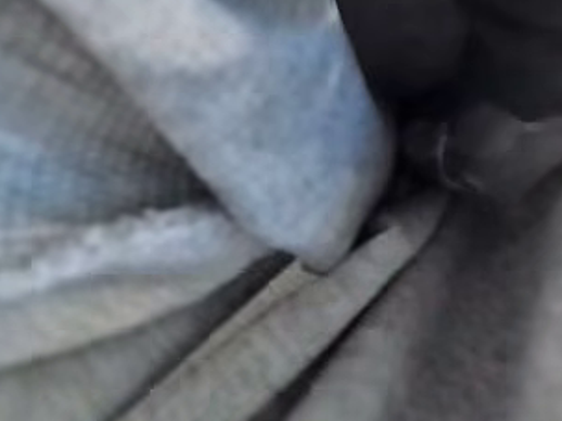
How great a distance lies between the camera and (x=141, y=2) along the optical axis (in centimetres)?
5.8

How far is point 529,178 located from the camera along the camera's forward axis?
0.277 ft

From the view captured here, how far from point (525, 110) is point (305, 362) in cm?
4.7

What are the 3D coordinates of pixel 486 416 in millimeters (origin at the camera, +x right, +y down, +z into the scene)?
(25, 25, 73)

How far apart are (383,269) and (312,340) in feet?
0.047

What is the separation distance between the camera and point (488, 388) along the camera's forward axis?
0.245 ft

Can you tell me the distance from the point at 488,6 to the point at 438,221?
3.3 cm

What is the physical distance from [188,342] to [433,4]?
5.7cm

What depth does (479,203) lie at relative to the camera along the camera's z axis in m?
0.088

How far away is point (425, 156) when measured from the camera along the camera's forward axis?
0.288 feet

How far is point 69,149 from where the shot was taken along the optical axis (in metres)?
0.066

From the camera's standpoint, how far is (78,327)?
7.1 cm

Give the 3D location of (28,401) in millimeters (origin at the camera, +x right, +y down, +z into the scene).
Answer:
(-30, 23, 72)

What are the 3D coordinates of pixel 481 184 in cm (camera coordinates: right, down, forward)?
(2.9, -0.4, 8.5)

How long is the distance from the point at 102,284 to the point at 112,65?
27 mm

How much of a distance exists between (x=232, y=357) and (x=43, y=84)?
0.041m

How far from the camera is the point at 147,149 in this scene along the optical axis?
0.231 feet

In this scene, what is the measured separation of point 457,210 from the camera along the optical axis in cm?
8.9
